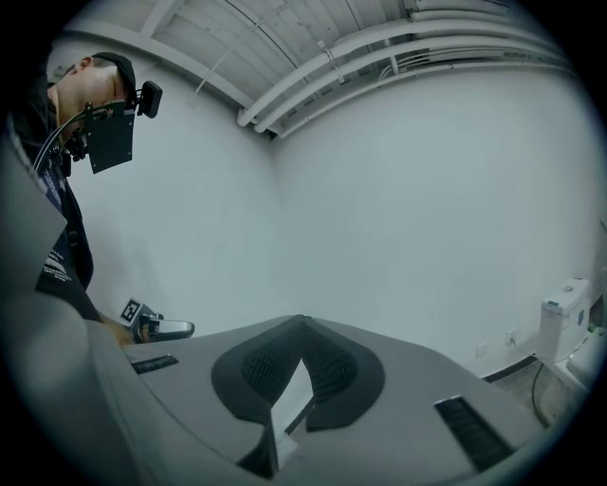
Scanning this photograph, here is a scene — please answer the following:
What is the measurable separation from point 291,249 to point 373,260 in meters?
0.98

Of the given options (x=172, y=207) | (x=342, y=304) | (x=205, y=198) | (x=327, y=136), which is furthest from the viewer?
(x=327, y=136)

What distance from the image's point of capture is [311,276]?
1593 millimetres

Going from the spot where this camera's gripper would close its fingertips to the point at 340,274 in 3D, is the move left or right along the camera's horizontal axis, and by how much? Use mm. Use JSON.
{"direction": "right", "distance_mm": 381}

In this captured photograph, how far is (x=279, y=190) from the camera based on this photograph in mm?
2113

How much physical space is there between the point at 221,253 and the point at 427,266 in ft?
5.51

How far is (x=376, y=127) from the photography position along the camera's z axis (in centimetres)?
142.1

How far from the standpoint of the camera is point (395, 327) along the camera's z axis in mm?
1053

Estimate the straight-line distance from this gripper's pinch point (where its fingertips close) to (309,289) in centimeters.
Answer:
154.7

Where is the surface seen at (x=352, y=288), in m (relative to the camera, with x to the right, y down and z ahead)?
(0.481, 0.459, 1.340)

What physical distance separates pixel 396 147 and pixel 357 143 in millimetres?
502

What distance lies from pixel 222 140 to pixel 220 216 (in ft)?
3.34

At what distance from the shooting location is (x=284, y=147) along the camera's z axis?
7.457ft

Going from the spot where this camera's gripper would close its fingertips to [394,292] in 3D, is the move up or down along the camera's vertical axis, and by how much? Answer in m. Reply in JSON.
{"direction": "down", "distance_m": 0.409}

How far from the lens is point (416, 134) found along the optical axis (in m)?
1.13

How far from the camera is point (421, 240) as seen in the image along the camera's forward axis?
41.85 inches

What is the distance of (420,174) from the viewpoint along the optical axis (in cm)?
111.0

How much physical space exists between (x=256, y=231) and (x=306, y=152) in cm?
149.3

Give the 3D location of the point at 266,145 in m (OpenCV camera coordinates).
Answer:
(-0.649, -1.700, 2.219)

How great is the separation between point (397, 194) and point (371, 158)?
55.4 centimetres

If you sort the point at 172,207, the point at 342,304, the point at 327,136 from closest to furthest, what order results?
the point at 172,207
the point at 342,304
the point at 327,136

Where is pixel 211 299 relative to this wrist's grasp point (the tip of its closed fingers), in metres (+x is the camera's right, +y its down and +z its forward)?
(-0.589, 0.319, 0.686)

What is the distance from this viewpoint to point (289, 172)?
2.08 metres

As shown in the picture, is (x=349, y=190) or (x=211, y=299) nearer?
(x=211, y=299)

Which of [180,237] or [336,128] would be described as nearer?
[180,237]

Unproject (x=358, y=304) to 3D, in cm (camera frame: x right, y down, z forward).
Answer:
(53.7, 60.7, 127.7)
